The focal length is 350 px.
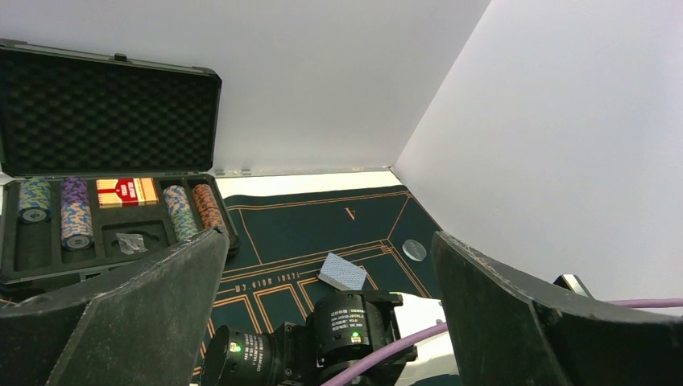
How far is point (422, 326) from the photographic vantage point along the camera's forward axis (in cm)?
28.8

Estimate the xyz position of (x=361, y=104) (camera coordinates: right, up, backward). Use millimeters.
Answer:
(59, 249, -939)

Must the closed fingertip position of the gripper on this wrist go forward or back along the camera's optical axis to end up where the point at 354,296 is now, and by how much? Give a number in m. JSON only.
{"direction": "forward", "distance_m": 0.147}

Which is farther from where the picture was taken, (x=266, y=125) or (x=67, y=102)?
(x=266, y=125)

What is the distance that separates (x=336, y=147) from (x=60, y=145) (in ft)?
2.07

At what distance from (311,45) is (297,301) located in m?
0.53

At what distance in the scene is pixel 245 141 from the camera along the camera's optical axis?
84.2cm

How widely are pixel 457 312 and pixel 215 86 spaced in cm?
65.6

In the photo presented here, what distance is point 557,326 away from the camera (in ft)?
0.21

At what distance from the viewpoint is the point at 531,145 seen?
84.0 centimetres

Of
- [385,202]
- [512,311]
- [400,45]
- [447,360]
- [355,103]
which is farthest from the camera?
[385,202]

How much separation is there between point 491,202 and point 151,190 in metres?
0.81

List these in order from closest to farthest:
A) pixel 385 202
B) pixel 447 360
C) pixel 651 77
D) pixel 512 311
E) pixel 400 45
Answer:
pixel 512 311, pixel 447 360, pixel 651 77, pixel 400 45, pixel 385 202

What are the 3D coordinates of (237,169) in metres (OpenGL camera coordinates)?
(-0.262, 0.072, -0.892)

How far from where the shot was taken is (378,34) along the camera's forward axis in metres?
0.81

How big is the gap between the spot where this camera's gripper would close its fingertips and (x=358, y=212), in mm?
781

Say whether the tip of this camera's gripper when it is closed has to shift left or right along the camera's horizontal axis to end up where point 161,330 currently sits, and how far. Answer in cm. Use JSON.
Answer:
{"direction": "left", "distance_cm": 4.6}

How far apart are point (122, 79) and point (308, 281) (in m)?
0.49

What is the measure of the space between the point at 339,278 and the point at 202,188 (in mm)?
326

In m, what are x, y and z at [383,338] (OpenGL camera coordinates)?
(0.035, -0.111, -0.274)

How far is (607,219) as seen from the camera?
727 mm

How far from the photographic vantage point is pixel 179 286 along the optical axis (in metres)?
0.11

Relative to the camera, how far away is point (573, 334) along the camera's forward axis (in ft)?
0.20

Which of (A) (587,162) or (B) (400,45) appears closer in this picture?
(A) (587,162)

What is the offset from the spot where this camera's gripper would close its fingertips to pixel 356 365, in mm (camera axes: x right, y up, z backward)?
(17, -103, -97)

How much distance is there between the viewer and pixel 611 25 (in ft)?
2.30

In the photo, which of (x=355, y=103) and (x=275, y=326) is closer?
(x=275, y=326)
